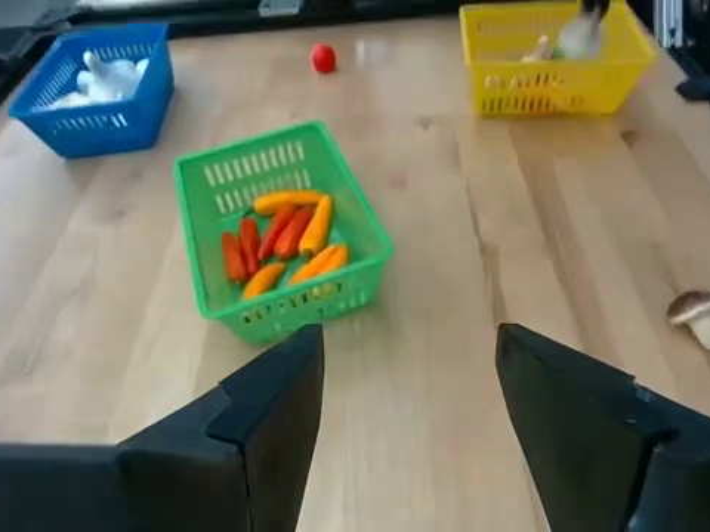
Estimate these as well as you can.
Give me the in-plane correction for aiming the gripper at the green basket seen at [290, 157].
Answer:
Left 2.8 inches and up 0.5 inches
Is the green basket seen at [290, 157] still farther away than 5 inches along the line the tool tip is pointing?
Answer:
Yes
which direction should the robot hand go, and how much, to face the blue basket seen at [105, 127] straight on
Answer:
Left 9.7 inches and up 1.2 inches
